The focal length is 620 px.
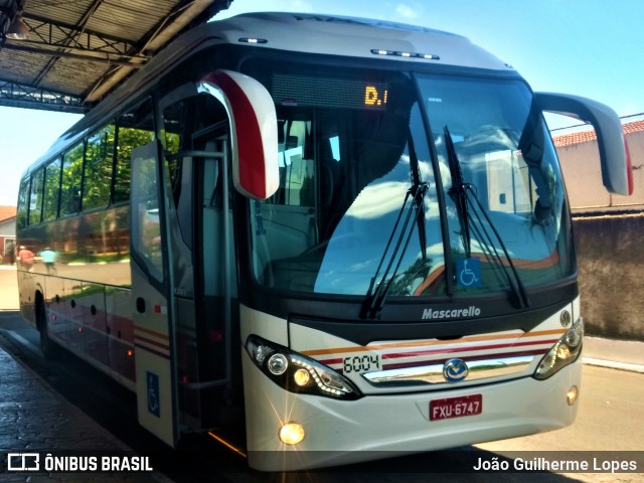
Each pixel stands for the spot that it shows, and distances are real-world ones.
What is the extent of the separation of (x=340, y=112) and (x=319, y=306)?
1.33 m

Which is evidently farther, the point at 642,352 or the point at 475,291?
the point at 642,352

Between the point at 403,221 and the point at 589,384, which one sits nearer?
the point at 403,221

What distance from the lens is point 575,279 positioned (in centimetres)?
448

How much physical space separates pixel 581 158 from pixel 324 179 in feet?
42.0

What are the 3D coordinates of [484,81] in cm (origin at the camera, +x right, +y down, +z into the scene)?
(120, -118, 457)

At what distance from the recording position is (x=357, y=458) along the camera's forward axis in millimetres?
3699

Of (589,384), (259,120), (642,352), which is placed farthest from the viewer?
(642,352)

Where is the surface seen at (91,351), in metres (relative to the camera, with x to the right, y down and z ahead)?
(-2.67, 1.27, 7.18)

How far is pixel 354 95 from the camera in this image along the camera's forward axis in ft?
13.6

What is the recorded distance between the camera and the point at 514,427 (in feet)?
13.5

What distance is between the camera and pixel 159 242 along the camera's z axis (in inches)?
178

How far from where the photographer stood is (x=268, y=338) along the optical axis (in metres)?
3.65

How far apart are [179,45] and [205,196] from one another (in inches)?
50.5

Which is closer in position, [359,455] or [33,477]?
[359,455]

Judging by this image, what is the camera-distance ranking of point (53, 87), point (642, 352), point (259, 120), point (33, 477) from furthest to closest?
point (53, 87)
point (642, 352)
point (33, 477)
point (259, 120)

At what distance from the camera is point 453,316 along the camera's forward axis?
394 centimetres

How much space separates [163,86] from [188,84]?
20.9 inches

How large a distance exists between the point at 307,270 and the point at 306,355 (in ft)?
1.71

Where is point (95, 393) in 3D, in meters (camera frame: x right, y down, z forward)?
(-2.76, 1.86, 7.56)

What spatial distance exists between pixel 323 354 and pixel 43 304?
7.57 metres

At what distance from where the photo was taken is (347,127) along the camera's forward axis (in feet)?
13.6

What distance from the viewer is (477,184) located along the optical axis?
4.24 metres
